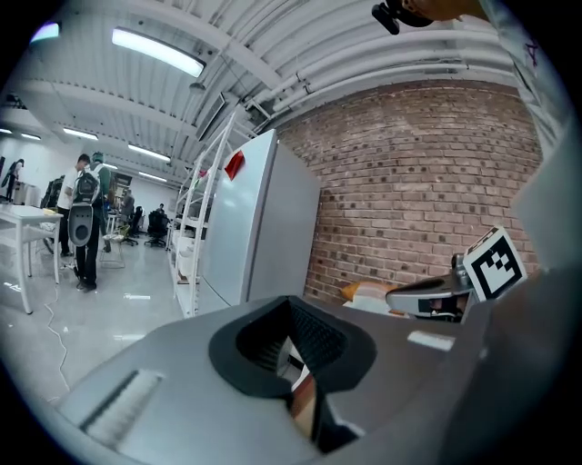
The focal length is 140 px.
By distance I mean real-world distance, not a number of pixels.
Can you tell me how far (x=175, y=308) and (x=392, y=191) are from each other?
2.285m

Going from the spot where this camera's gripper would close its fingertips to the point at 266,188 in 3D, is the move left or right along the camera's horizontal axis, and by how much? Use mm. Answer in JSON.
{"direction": "left", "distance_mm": 107}

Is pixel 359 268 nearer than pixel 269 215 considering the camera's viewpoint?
No

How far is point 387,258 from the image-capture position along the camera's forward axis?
69.3cm

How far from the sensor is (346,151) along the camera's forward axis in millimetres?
957

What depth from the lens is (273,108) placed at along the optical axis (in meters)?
1.325

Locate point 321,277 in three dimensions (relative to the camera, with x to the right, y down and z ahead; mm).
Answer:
(229, 331, 942)

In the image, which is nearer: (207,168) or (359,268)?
(359,268)

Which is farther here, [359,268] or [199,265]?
[199,265]

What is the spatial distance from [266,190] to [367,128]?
1.009 metres

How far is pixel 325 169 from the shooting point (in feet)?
3.495

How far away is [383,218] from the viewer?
0.743 metres

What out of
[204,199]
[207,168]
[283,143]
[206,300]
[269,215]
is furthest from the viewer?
[207,168]

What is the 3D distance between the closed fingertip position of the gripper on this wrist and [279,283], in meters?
0.649

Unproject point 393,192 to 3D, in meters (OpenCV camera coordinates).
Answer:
(0.645, -0.240, 0.719)

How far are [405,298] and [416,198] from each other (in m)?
0.812

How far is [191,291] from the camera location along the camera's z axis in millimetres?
817

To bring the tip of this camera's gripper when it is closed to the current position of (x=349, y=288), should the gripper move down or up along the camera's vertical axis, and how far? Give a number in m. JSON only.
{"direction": "down", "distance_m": 0.245}

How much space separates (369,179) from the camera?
82.5 cm

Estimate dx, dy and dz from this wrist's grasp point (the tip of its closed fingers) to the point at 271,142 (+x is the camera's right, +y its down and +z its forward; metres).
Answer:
(-0.090, -0.463, 0.450)

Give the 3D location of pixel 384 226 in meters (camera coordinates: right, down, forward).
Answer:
(0.571, -0.029, 0.734)

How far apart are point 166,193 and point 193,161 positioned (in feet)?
8.054

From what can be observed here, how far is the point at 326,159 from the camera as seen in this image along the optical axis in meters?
1.073

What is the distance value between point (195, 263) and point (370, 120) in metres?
1.743

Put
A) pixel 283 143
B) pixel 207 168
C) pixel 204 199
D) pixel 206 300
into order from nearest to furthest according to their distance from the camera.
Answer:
pixel 206 300, pixel 204 199, pixel 283 143, pixel 207 168

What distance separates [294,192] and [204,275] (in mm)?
752

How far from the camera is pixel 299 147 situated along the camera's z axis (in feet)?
4.256
